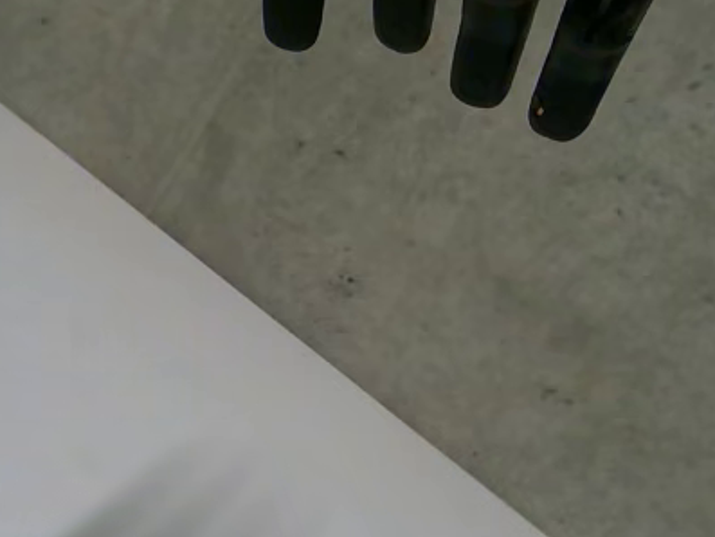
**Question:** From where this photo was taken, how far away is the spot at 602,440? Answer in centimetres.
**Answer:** About 64.1 centimetres.

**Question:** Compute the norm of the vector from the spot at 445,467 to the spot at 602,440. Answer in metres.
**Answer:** Best guess: 0.136 metres.

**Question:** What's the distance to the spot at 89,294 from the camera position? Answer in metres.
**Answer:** It's about 0.498 metres away.

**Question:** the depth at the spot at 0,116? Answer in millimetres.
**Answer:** It's roughly 698 millimetres from the lens.

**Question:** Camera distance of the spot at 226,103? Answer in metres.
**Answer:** Maybe 0.681 metres.

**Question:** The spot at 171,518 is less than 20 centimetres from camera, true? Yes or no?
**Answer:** no

